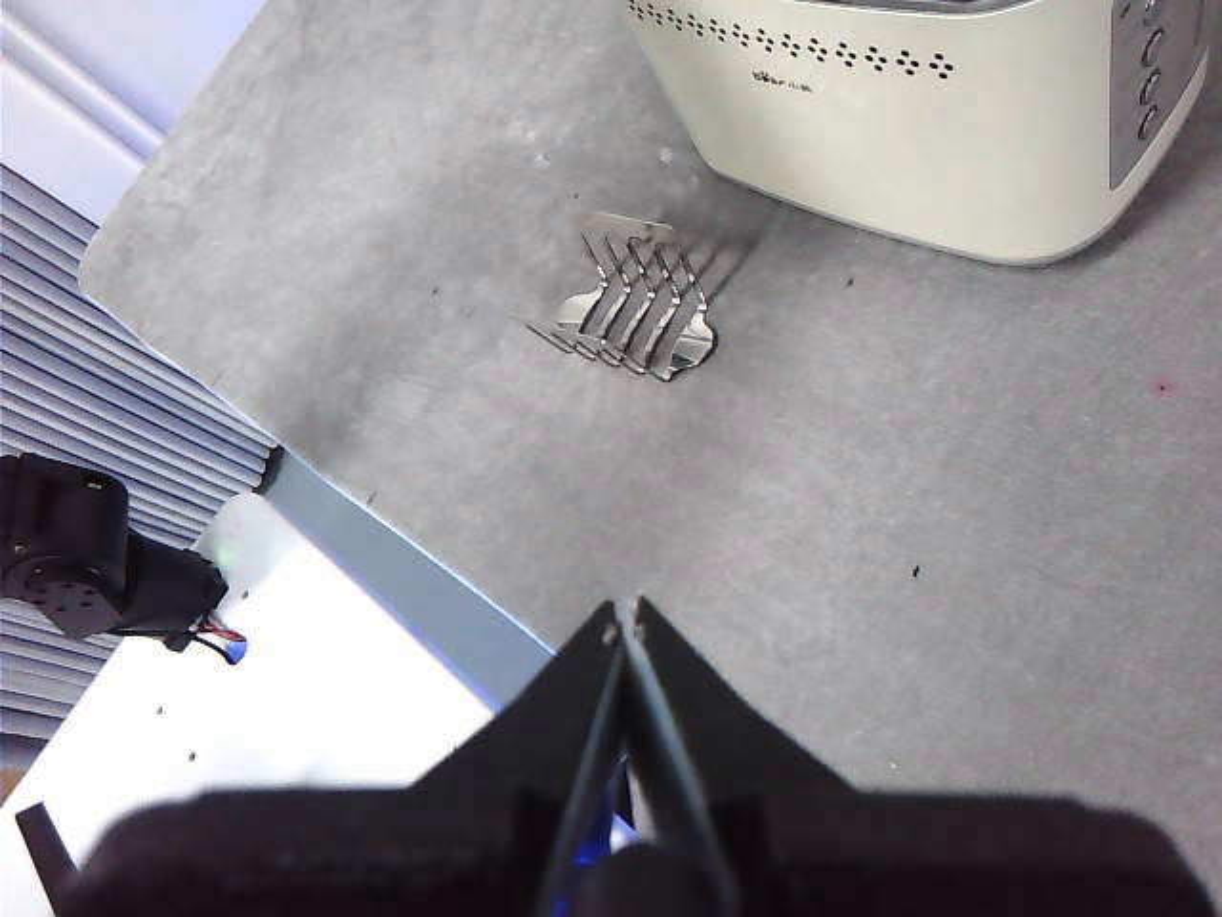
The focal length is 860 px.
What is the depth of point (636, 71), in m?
0.609
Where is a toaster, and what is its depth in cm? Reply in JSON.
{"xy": [978, 128], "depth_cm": 33.9}
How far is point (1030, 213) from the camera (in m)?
0.377
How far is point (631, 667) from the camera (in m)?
0.110
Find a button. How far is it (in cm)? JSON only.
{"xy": [1156, 39], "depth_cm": 32.2}
